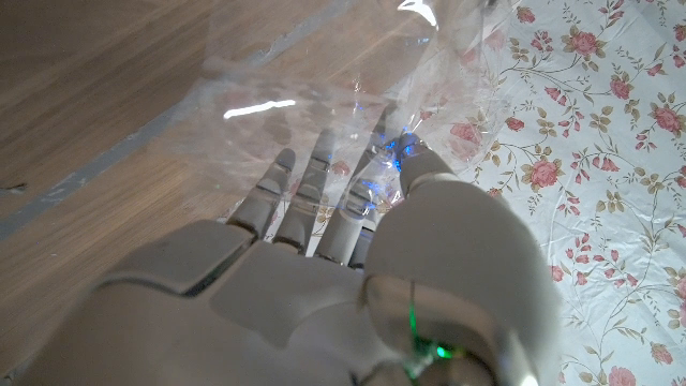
Which of the point at (604, 129) or the point at (327, 46) is the shorter distance from the camera? Reply in plain English.
The closer one is the point at (327, 46).
Estimate the distance that separates the point at (604, 129) and the point at (613, 258). In inches, please. Reply in plain English.
My estimate is 10.5 inches.
How far are the point at (602, 344) and the point at (327, 46) from each other, in inches? Reply in plain English.
I get 28.6 inches.
The point at (553, 135) and the point at (582, 55): distance, in inches? Reply in plain English.
roughly 8.1 inches
Checking: how far is the point at (602, 344) from my camera right now, in inches? Reply in plain English.
I'd say 19.0 inches.
What is the depth value of the point at (579, 253), in inches? Reply in plain English.
I'd say 19.8 inches.
